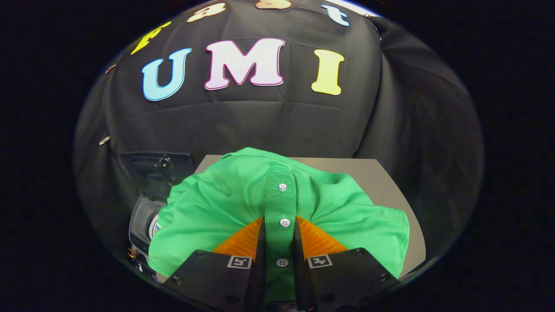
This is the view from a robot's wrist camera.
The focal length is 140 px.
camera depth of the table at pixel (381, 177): 24.6 centimetres
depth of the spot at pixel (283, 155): 80.4 centimetres
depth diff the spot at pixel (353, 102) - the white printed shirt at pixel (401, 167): not in this picture
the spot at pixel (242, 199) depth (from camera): 16.2 centimetres
